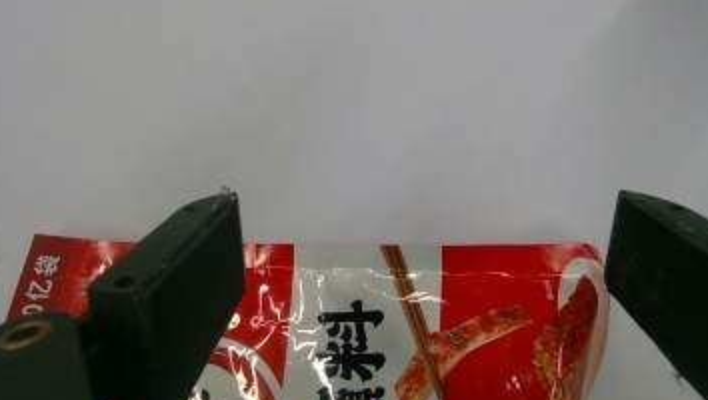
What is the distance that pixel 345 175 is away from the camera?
7.56 inches

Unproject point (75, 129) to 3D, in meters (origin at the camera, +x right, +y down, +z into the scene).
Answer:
(-0.138, -0.036, 0.222)

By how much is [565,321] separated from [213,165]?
0.519 feet

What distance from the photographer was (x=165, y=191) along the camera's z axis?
0.202m

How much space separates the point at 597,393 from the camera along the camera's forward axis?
148 mm

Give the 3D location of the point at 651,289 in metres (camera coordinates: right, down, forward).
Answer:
(0.057, 0.017, 0.080)

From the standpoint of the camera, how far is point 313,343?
162 mm

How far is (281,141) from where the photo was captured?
7.99 inches

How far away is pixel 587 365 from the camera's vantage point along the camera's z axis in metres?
0.138

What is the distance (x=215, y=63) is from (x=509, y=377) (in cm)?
19.7

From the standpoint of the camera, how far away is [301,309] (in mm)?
167

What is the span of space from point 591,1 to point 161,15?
22.9 centimetres

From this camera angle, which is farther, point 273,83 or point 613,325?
point 273,83

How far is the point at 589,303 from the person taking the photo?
0.465 feet

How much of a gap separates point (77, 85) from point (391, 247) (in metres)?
0.189

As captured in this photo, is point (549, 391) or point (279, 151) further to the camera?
point (279, 151)

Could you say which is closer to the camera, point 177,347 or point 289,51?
point 177,347
